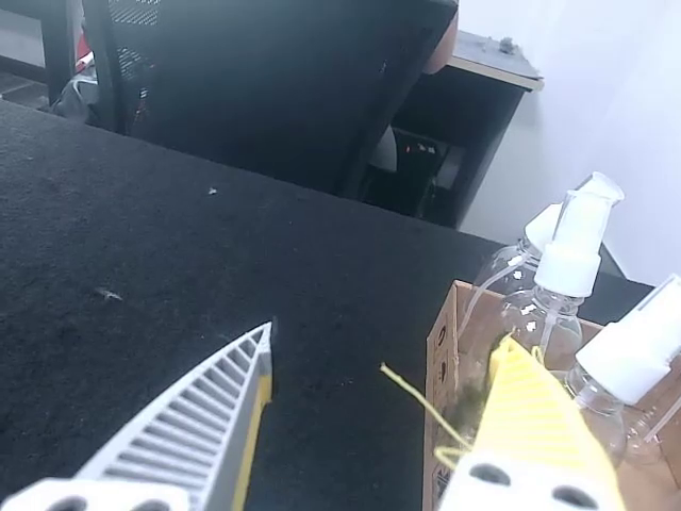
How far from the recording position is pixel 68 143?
453mm

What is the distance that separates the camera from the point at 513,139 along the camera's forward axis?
1.85 m

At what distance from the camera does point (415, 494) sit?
0.26 meters

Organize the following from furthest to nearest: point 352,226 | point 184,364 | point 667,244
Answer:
point 667,244
point 352,226
point 184,364

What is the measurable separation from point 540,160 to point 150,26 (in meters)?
1.49

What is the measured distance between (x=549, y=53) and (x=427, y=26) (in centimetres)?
126.4

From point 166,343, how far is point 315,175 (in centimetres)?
56.6

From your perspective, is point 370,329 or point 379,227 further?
point 379,227

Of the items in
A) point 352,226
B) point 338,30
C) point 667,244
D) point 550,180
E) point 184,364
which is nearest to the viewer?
point 184,364

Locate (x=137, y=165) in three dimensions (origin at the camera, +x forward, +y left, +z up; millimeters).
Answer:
(450, 177, 78)

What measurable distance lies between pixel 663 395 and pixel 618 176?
4.223 feet

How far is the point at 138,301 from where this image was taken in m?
0.32

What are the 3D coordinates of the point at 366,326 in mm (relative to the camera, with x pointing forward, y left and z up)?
(352, -27, -56)

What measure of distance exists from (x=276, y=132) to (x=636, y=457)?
2.031 ft

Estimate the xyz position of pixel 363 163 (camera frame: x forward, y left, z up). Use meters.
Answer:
(0.816, -0.058, 0.146)

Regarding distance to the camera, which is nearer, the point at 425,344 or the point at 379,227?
the point at 425,344

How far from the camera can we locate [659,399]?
327 millimetres

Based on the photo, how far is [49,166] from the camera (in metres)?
0.41

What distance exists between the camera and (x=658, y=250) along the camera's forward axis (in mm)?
1162

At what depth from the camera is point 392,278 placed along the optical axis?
409 mm

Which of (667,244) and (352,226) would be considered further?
(667,244)

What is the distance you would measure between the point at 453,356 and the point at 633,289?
13.02 inches

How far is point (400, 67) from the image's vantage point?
2.300 feet
